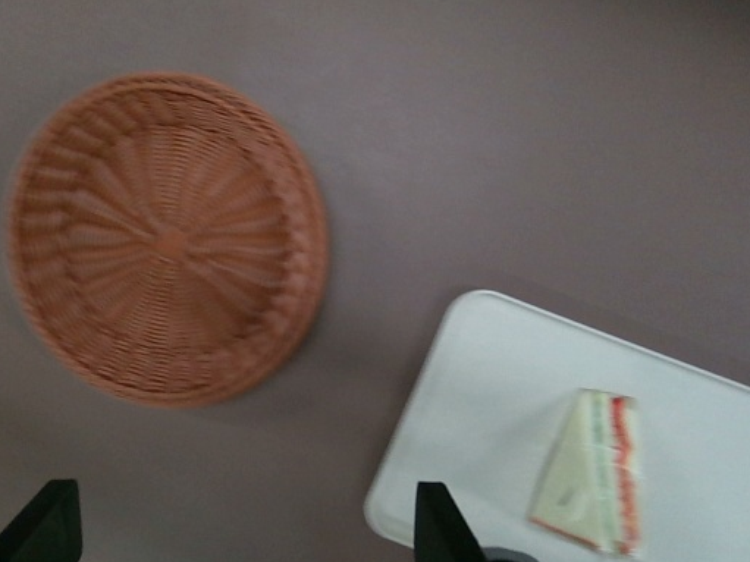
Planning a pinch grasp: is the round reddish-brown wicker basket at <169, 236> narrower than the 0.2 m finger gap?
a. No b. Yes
a. No
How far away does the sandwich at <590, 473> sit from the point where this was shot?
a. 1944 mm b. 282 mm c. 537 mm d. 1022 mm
c. 537 mm
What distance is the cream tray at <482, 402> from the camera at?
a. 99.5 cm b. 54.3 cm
b. 54.3 cm
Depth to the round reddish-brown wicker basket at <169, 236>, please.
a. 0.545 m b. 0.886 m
a. 0.545 m
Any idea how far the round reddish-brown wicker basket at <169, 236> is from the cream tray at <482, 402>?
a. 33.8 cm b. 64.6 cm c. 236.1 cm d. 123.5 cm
a. 33.8 cm
